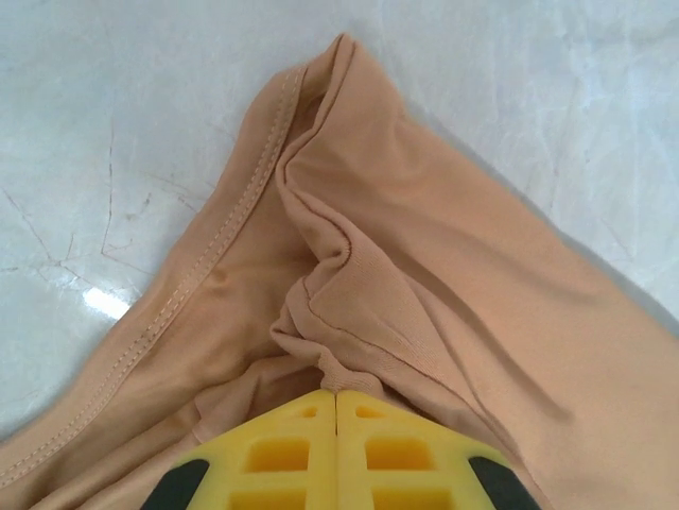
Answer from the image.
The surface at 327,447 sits 6.6 centimeters from the camera.
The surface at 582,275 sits 14.9 centimeters from the camera.
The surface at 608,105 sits 14.4 centimeters from the camera.
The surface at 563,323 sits 15.1 centimeters from the camera.
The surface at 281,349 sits 13.7 centimeters from the camera.
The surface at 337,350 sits 12.1 centimeters from the camera.
